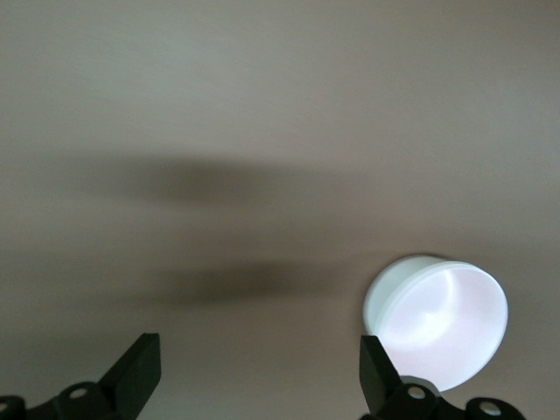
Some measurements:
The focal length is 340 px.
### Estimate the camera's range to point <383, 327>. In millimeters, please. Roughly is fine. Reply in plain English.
It's roughly 281 mm from the lens.

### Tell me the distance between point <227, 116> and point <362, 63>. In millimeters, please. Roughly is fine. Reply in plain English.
Looks like 112 mm.

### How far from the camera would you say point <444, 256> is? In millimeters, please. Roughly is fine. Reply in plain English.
Around 327 mm.

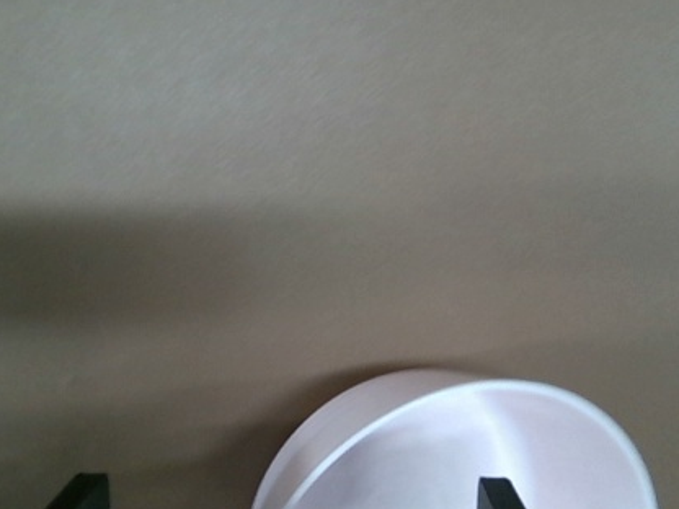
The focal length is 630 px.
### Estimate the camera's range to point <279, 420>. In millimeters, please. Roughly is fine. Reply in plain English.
It's roughly 186 mm from the lens.

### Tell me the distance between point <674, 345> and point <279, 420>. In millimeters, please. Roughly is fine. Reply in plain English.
Looks like 145 mm.

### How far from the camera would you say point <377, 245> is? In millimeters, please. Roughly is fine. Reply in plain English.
Around 187 mm.

